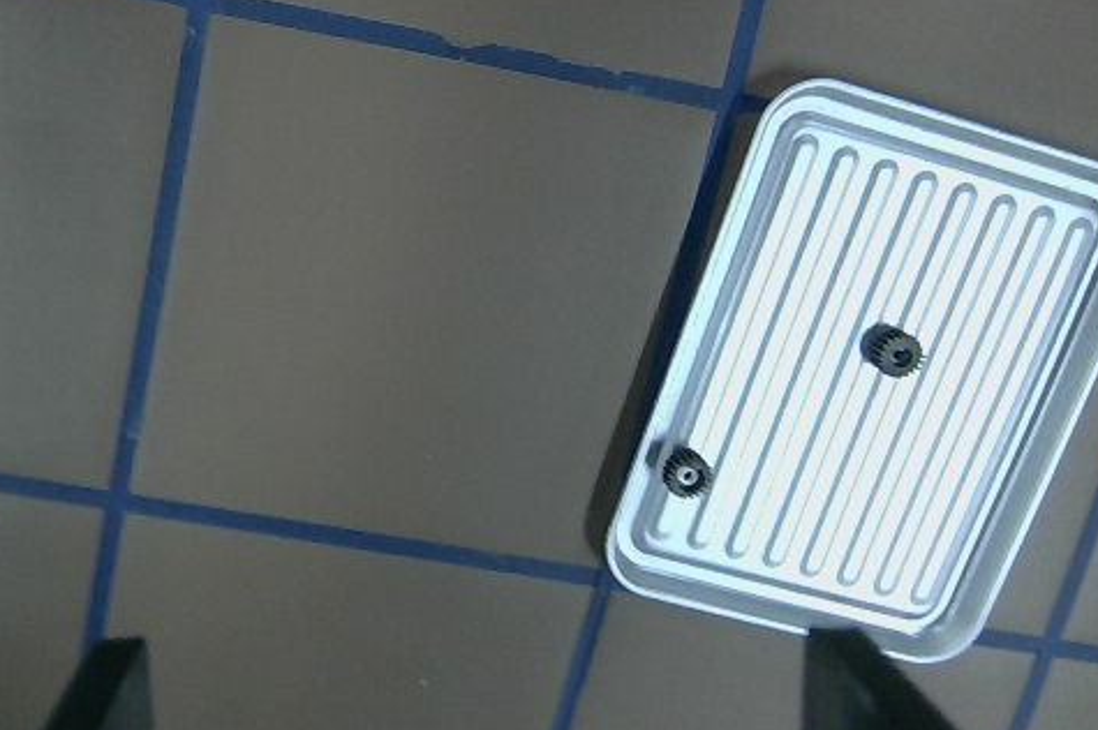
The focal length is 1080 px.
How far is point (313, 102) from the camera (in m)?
0.477
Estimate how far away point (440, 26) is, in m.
0.471
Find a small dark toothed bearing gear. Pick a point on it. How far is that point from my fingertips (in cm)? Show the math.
Where the fingertips would meet: pixel (469, 657), depth: about 16.0 cm
Small dark toothed bearing gear: pixel (891, 349), depth: about 50.2 cm
Forward = object depth - fingertip depth = 50.2 - 16.0 = 34.2 cm
Right of the fingertips: about 22.2 cm
Down from the fingertips: about -2.0 cm
Straight-line distance = sqrt(forward^2 + right^2 + down^2) = sqrt(34.2^2 + 22.2^2 + (-2.0)^2) = 40.8 cm
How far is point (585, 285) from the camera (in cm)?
50.0
